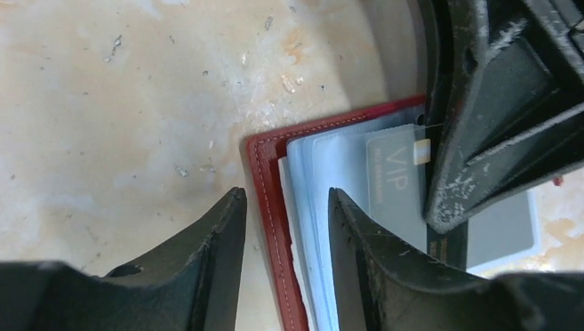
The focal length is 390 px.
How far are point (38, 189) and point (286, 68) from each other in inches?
4.15

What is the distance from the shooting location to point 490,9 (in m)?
0.129

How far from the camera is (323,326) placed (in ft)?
0.572

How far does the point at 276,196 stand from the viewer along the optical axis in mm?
166

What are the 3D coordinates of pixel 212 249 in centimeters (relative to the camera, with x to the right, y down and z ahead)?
(-1.8, 1.9, 8.9)

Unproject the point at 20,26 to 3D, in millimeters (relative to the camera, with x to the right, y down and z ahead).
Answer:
(-92, -47, 125)

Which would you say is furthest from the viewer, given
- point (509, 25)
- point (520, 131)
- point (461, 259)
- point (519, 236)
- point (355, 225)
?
point (519, 236)

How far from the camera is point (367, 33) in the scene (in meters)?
0.179

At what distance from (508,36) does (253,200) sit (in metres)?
0.113

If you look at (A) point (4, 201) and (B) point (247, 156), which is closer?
(A) point (4, 201)

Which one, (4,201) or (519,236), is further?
(519,236)

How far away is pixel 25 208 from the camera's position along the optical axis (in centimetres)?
13.2

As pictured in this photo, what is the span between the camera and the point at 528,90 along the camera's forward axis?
0.146 meters

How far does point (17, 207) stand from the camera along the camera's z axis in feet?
0.429

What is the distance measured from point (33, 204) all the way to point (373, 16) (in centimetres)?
16.2

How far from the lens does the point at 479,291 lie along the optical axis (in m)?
0.040

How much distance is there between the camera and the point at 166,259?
0.267 feet

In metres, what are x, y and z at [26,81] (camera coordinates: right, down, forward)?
(-0.091, -0.029, 0.128)

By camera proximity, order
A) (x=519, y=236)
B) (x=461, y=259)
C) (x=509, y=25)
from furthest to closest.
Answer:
(x=519, y=236), (x=461, y=259), (x=509, y=25)

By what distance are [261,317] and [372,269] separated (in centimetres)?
10.9

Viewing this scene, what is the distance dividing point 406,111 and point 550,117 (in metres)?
0.061

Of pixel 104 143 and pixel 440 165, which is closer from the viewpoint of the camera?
pixel 104 143

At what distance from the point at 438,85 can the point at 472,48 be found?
0.034 m
